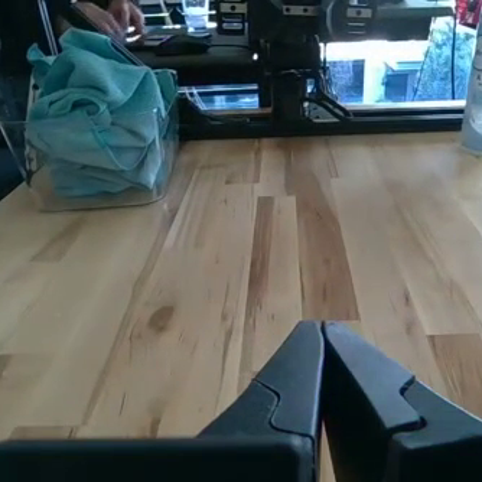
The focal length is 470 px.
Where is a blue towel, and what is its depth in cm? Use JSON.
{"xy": [103, 101], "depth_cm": 45.7}
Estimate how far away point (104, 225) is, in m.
0.500
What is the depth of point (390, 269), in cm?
41.1
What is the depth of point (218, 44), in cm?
108.5
